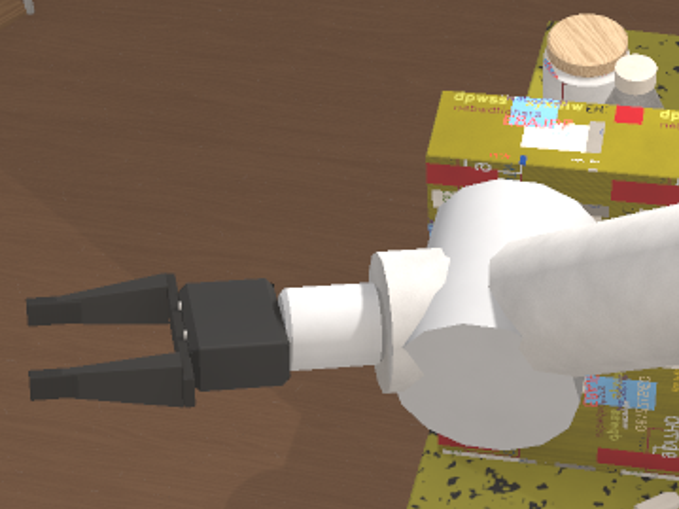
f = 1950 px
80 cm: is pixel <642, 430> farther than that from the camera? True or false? True
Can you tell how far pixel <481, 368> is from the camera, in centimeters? 105 cm
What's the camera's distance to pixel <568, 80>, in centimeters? 149 cm
